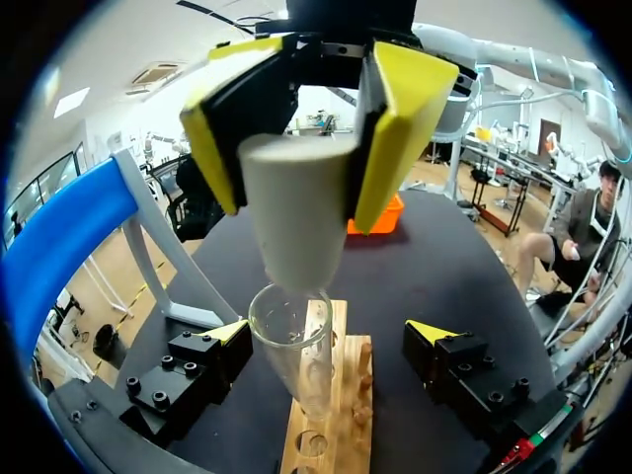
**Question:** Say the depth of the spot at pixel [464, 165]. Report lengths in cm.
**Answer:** 390.1 cm

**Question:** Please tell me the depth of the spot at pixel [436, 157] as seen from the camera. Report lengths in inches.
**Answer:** 151.9 in

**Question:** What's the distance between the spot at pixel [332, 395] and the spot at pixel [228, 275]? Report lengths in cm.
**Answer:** 28.5 cm

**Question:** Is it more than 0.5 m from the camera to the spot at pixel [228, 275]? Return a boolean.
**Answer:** false

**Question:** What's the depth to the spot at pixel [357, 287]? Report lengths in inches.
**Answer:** 12.8 in

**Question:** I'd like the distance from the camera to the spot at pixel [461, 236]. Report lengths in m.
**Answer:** 0.417 m

